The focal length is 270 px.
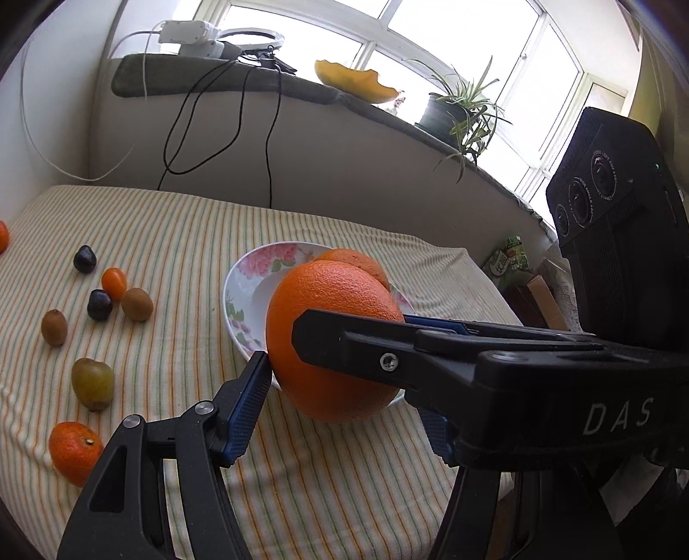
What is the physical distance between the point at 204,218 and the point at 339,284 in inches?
10.04

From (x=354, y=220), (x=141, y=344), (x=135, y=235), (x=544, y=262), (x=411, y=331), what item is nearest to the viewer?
(x=411, y=331)

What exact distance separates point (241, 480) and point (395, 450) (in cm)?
11.4

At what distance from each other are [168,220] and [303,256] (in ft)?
0.548

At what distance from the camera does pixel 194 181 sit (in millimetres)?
402

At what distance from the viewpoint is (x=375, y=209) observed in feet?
1.942

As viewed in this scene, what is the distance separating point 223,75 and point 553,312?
105.5cm

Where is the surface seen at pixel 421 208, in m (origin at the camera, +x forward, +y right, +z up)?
(0.628, 0.191, 0.180)

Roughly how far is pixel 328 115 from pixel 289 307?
0.439 metres

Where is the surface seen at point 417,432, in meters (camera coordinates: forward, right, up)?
(0.187, 0.061, -0.126)

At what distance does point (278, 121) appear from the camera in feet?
1.288

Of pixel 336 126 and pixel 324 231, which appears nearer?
pixel 324 231

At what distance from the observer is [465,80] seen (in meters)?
1.084

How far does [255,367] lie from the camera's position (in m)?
0.095

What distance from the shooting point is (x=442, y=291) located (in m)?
0.388

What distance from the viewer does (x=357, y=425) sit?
0.175 meters

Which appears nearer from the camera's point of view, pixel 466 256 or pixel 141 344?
pixel 141 344

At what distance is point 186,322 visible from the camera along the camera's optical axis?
18.1cm

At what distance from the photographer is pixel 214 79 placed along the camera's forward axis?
0.989 ft

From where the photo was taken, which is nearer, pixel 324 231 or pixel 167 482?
pixel 167 482

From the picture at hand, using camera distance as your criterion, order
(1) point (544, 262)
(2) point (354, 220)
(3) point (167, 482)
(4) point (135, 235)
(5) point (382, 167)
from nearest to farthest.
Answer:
(3) point (167, 482) → (4) point (135, 235) → (5) point (382, 167) → (2) point (354, 220) → (1) point (544, 262)

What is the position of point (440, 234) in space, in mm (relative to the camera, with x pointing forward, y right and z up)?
(716, 275, 132)

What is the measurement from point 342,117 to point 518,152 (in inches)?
70.30
